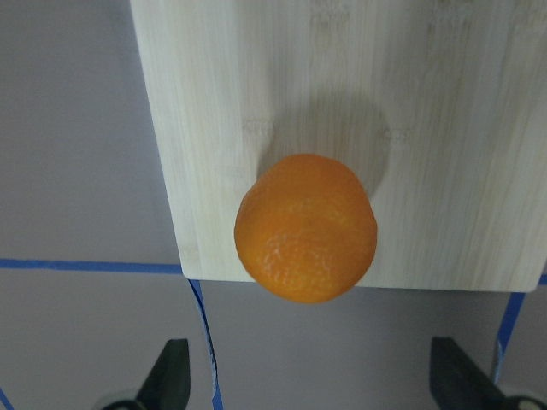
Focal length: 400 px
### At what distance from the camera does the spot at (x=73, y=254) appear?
Estimated at 268 millimeters.

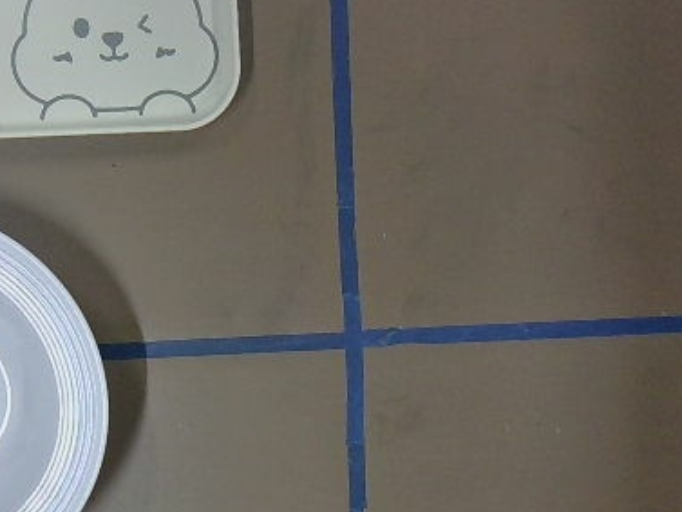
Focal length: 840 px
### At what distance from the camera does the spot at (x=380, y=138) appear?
Estimated at 483 millimeters.

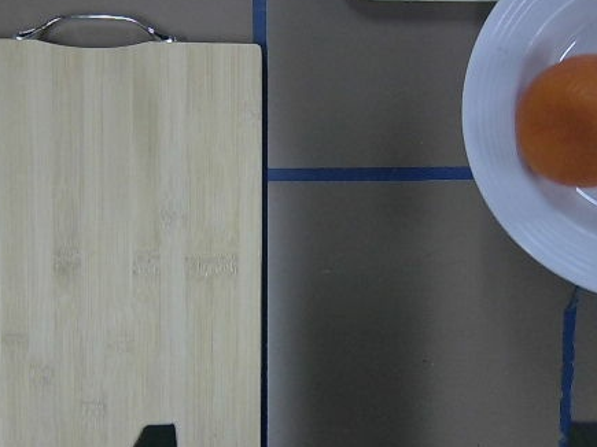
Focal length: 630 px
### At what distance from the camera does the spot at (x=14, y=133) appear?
Estimated at 450 millimeters.

